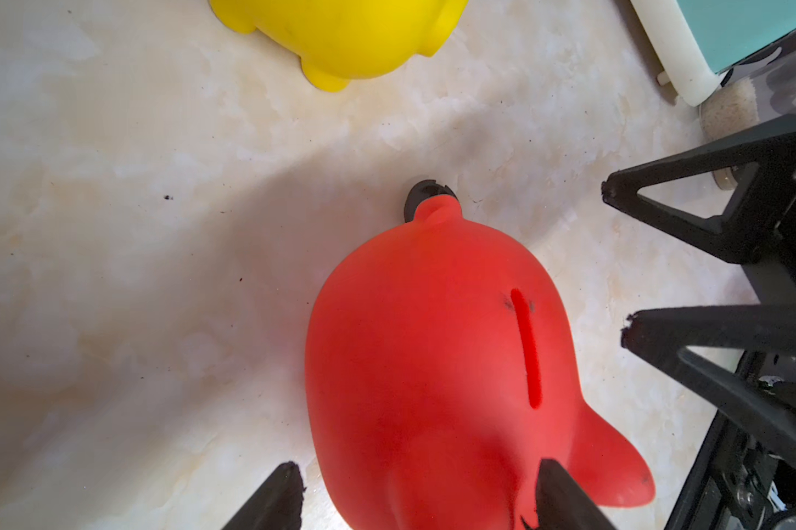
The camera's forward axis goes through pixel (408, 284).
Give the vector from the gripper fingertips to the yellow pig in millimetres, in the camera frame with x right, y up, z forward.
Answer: (-24, 146, 48)
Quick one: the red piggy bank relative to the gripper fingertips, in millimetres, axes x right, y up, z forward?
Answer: (7, 25, 6)
